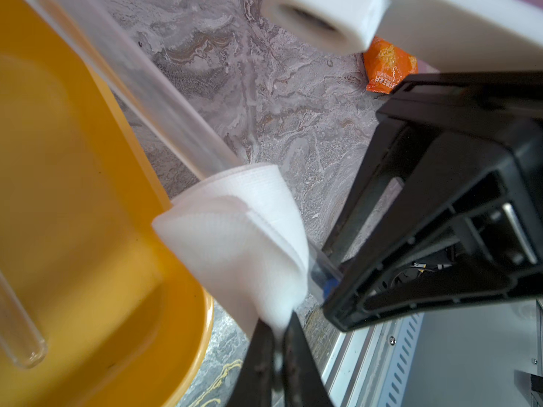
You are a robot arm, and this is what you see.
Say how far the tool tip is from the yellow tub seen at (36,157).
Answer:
Around 7.5 in to the yellow tub seen at (36,157).
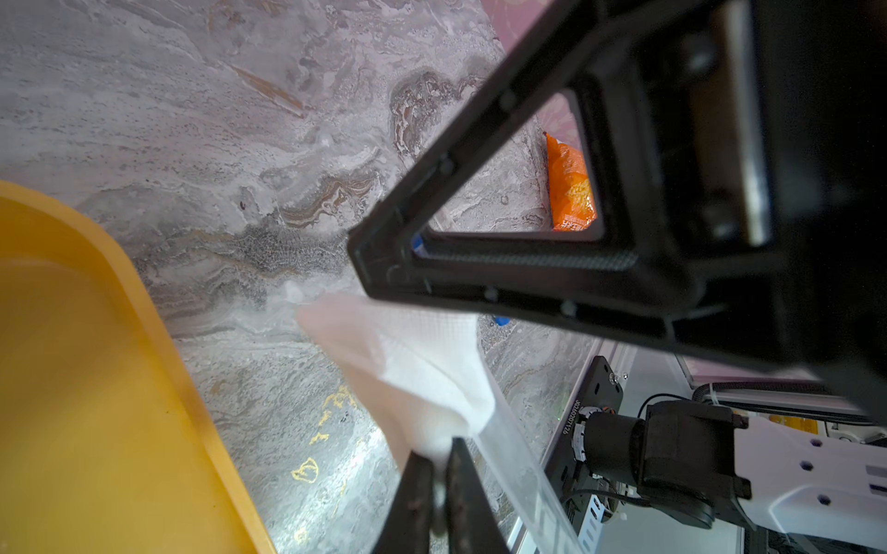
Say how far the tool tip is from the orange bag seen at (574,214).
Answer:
Around 13.5 in to the orange bag seen at (574,214).
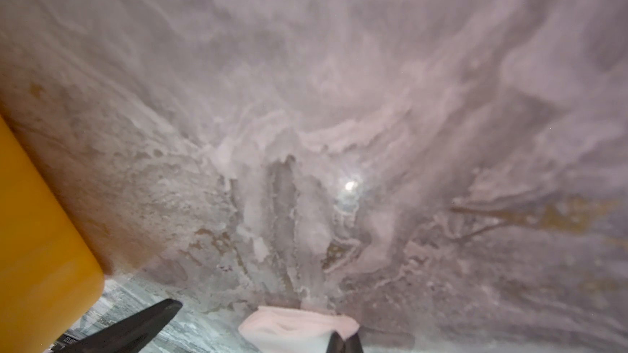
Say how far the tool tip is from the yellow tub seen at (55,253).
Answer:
Around 5.6 in to the yellow tub seen at (55,253).
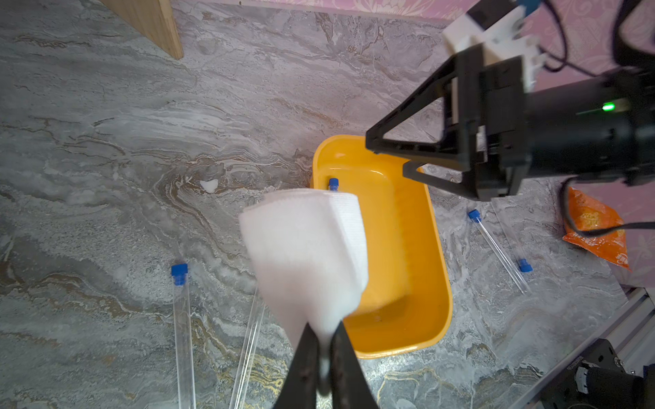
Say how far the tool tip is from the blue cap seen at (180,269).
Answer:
Around 8.8 in to the blue cap seen at (180,269).
